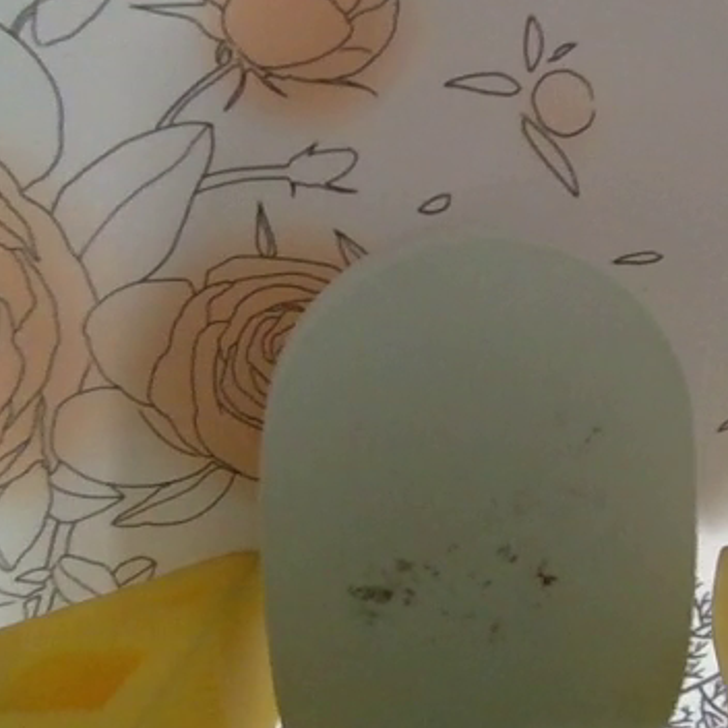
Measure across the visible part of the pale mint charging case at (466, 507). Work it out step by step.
Physical size ~ 3.9 cm
Edge pixels: (263, 507), (695, 507)
Size in pixels = 695 - 263 = 432 px
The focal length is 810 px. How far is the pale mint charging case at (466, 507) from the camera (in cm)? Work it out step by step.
Distance = focal length * physical size / size in pixels = 810 * 3.9 / 432 = 7.3 cm
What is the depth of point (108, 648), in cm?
6.8
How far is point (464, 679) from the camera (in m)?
0.07
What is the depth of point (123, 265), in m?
0.09
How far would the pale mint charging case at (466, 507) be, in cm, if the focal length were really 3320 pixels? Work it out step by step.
Distance = focal length * physical size / size in pixels = 3320 * 3.9 / 432 = 30.0 cm
